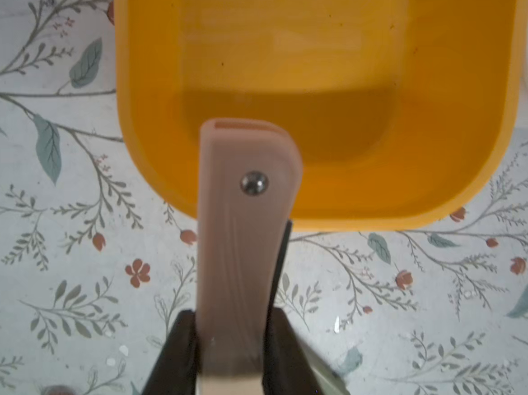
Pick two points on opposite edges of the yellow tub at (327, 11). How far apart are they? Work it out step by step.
True size ~ 16.1 cm
Opposite edges: (116, 57), (522, 57)
Apparent size = 522 - 116 = 406 px
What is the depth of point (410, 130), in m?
0.168
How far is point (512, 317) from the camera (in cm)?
20.4
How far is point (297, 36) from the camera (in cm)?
17.4
